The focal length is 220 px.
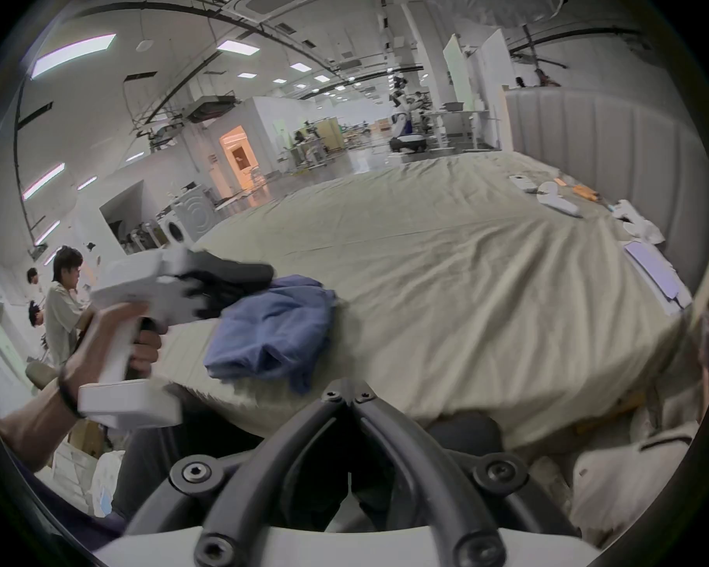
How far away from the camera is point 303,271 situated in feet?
1.514

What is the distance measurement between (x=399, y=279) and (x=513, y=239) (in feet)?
0.819

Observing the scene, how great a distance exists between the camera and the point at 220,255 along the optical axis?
2.433 feet

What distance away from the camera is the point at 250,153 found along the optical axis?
6.056 metres

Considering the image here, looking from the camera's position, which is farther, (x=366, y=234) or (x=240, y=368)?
(x=366, y=234)

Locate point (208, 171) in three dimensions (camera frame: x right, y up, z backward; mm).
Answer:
(-4962, 3863, -5870)

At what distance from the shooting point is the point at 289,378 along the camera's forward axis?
262mm

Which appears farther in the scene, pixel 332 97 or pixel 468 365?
pixel 332 97

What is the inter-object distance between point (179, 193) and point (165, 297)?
302.6 cm

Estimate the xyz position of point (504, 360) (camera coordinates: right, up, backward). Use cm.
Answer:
(17.4, -8.8, -20.9)

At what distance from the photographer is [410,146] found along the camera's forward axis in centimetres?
341.6

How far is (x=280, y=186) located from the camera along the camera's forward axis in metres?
4.861

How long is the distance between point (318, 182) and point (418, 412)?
4163mm

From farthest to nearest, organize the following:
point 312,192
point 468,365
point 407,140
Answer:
point 407,140, point 312,192, point 468,365

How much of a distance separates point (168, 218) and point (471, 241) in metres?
3.176

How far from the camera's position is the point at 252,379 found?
0.281 meters

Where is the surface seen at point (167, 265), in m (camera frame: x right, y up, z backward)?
(-0.188, 0.018, -0.170)

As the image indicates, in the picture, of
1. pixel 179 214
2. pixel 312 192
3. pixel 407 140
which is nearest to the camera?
pixel 312 192

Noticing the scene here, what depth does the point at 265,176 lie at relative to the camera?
624.6 cm

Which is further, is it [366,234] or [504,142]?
[504,142]

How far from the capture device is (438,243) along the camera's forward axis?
0.410 m

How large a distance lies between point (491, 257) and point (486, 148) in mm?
3983

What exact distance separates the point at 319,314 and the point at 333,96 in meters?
7.883
